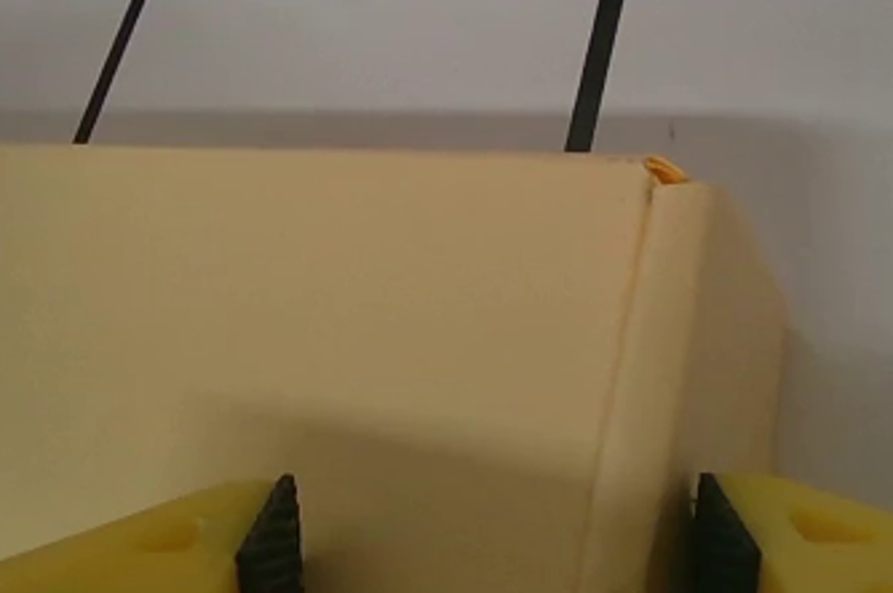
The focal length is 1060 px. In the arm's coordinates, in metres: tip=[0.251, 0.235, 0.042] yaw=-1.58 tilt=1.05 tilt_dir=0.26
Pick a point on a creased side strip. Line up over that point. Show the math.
Creased side strip: at (677, 377)
Spot straight below the gripper: (498, 536)
Error right in the picture ≈ 0.018 m
Error up in the picture ≈ 0.010 m
Picture right, in the arm's axes = (cos(yaw), sin(yaw)) = (cos(-1.58), sin(-1.58)) = (-0.009, -1.000)
Picture up, in the arm's axes = (-sin(yaw), cos(yaw)) = (1.000, -0.009)
Move = error right · picture right + error up · picture up = 0.018 · (-0.009, -1.000) + 0.010 · (1.000, -0.009) = (0.010, -0.018) m
New position = tip + move = (0.251, 0.235) + (0.010, -0.018) = (0.261, 0.217) m
Length of the move = √(0.010² + (-0.018)²) = 0.021 m
Lined up before the move (within 0.02 m)? 0.021 ≥ 0.02, so no
